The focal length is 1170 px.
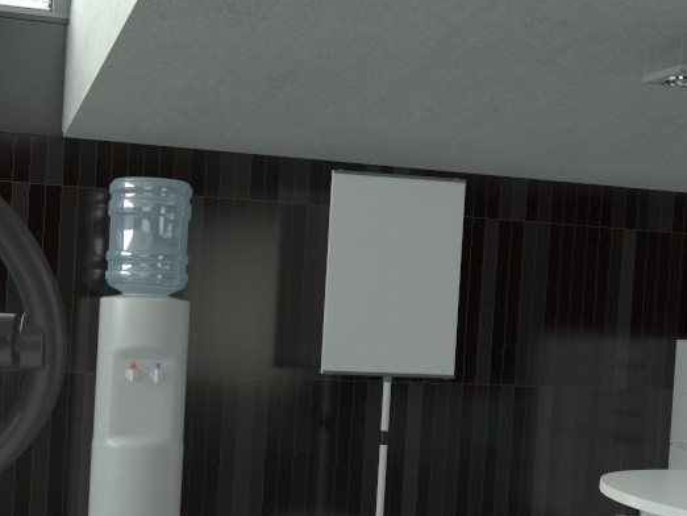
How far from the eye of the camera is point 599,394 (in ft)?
21.3

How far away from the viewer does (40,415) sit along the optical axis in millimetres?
356

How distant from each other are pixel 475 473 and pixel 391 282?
50.1 inches

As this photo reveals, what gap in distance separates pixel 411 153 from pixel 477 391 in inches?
51.9

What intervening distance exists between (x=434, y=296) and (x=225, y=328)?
102 cm

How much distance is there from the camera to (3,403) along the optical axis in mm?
5275

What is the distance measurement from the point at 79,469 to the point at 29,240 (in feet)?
17.4

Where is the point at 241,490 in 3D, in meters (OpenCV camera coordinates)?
(-0.50, 1.15, 5.71)

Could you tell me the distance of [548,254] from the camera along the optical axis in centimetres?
640

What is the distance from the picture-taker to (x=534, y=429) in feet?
20.8

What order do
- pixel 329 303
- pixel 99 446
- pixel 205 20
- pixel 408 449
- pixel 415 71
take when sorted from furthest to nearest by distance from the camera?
1. pixel 408 449
2. pixel 329 303
3. pixel 99 446
4. pixel 415 71
5. pixel 205 20

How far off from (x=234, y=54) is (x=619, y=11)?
4.60 ft

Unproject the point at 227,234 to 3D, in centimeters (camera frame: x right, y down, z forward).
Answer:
(-57, -11, 572)

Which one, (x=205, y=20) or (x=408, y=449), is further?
(x=408, y=449)

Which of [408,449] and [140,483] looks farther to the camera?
[408,449]

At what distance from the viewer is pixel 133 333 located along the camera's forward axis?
16.6 ft

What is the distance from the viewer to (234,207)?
18.9ft

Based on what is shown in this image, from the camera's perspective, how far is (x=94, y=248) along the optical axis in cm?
547

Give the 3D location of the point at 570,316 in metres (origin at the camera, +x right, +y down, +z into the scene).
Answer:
(1.22, 0.32, 6.44)

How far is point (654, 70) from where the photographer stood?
15.9 ft

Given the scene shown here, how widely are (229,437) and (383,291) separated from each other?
1.04 metres

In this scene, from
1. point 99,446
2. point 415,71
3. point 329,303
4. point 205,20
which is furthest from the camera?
point 329,303
